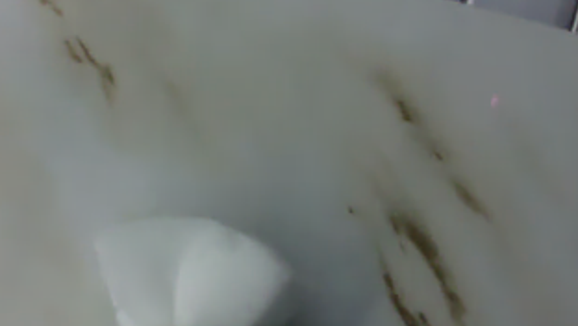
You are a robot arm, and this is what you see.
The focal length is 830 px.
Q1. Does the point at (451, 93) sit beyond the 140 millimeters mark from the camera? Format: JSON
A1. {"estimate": true}

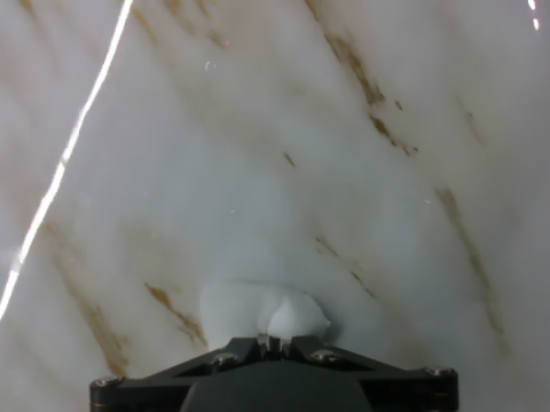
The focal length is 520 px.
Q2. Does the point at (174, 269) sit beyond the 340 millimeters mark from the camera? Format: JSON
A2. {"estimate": false}

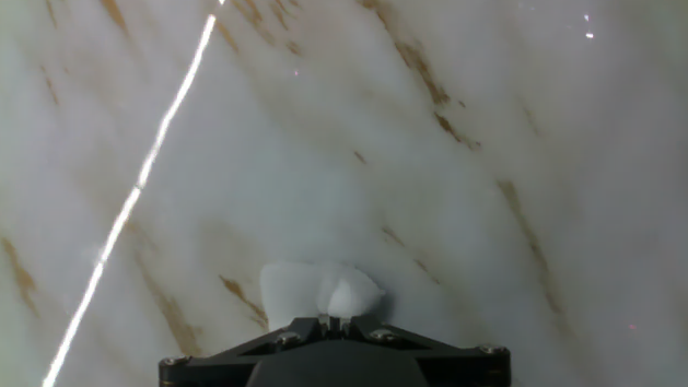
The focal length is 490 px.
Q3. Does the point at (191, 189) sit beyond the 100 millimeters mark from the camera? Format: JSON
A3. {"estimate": true}

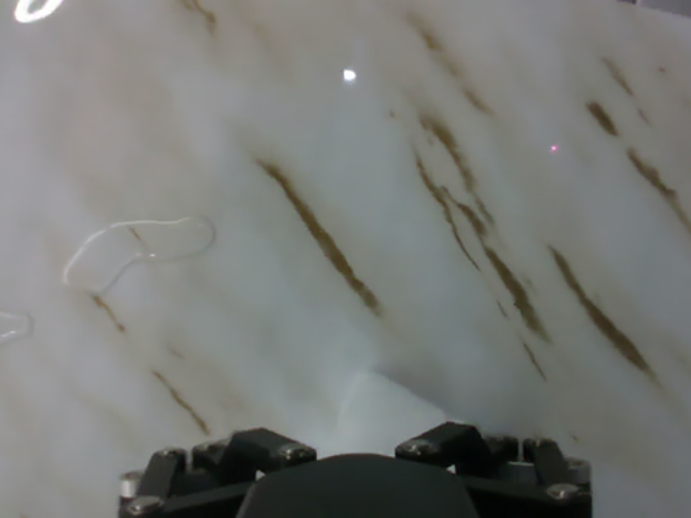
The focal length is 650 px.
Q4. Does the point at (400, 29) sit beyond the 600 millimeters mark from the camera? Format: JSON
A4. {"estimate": false}

